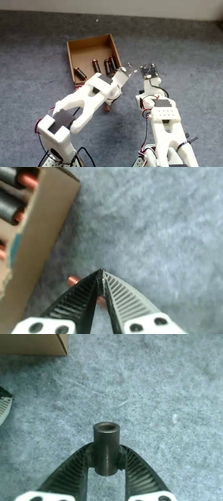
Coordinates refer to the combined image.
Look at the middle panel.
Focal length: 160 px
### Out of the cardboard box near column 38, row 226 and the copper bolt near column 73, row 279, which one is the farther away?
the copper bolt

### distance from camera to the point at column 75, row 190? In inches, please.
4.0 in

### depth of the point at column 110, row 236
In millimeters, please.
115 mm

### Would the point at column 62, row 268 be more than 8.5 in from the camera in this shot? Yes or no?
no

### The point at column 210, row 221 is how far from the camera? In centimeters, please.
10.6 cm

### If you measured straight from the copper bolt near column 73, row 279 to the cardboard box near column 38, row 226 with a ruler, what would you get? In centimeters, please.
5.6 cm

